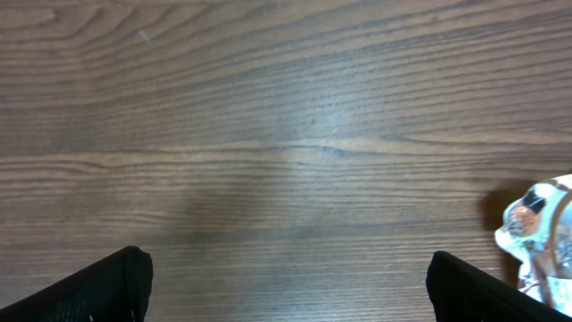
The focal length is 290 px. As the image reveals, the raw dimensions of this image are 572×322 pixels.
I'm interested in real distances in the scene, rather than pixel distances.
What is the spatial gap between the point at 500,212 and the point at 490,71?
0.123 meters

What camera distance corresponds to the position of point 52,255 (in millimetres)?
236

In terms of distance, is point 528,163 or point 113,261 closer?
point 113,261

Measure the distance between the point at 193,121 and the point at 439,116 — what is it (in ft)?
0.687

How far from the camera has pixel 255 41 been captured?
0.807 ft

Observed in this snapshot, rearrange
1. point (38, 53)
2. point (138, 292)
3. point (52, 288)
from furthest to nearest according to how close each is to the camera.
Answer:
point (38, 53), point (138, 292), point (52, 288)

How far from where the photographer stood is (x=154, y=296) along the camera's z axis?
238mm

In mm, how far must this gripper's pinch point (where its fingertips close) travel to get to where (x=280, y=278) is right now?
160

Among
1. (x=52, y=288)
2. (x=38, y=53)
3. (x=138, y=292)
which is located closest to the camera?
(x=52, y=288)

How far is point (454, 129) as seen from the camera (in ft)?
0.816

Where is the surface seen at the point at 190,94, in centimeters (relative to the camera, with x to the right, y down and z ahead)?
(-8.0, -5.6, 24.3)

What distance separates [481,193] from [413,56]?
0.432 ft

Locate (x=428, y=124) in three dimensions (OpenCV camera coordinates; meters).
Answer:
(0.122, -0.032, 0.248)

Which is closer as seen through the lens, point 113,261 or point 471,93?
point 113,261

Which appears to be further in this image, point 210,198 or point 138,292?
point 210,198

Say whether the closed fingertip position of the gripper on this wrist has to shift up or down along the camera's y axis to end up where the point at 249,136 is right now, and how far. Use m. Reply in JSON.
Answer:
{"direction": "up", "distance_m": 0.055}

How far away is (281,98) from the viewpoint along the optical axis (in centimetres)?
24.5

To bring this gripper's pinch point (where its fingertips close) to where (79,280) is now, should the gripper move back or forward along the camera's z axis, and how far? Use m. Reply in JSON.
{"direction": "back", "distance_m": 0.026}

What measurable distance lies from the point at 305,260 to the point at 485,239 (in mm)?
157

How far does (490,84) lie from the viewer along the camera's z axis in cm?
25.1

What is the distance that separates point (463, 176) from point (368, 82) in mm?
115

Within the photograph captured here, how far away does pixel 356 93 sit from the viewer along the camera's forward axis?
0.811ft

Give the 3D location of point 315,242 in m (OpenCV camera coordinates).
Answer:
(0.024, 0.068, 0.243)

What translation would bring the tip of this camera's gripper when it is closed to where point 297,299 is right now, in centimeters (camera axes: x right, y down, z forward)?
(1.0, 8.1, 14.7)

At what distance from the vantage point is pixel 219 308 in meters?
0.240

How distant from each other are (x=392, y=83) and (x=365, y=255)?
0.148m

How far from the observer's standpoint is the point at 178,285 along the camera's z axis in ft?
0.784
